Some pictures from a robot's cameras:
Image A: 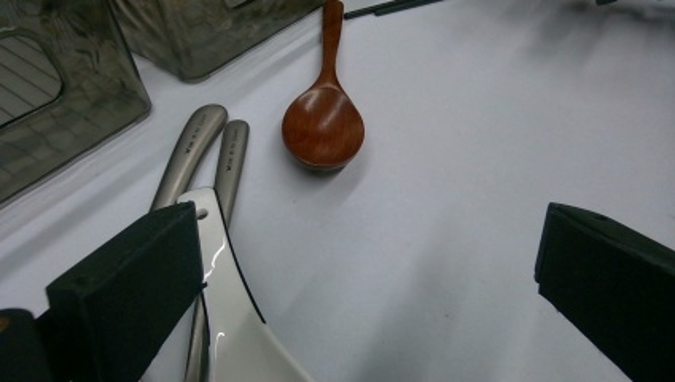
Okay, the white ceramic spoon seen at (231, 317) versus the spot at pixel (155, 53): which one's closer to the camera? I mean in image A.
The nearer one is the white ceramic spoon seen at (231, 317).
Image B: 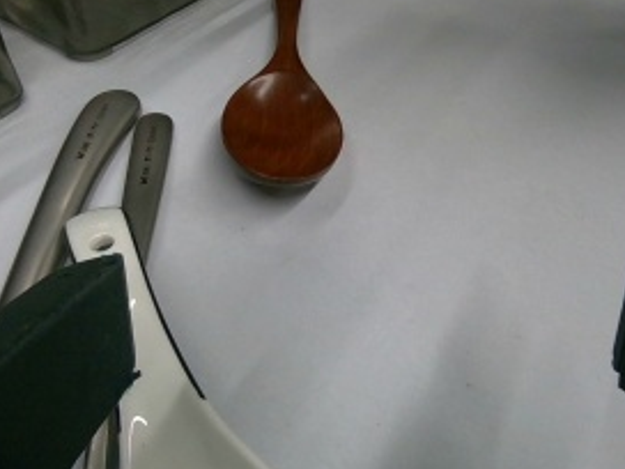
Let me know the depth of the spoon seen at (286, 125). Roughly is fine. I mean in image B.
It's about 17 cm away.
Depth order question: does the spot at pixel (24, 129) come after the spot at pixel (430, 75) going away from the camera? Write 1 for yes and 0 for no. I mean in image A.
0
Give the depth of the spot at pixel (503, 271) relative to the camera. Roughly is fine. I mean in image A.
It's about 15 cm away.
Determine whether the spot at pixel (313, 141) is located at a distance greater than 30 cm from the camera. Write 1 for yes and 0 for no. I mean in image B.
0
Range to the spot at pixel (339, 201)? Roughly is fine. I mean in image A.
That's 17 cm.
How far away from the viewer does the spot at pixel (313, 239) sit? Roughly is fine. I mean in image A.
Its depth is about 15 cm.
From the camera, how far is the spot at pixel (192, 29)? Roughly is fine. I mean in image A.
Roughly 19 cm.
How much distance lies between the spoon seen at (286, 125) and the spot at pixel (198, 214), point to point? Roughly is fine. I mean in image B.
It comes to 4 cm.
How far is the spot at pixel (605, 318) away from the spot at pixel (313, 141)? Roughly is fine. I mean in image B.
It comes to 11 cm.
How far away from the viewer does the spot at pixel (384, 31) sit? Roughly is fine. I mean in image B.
Depth: 25 cm.
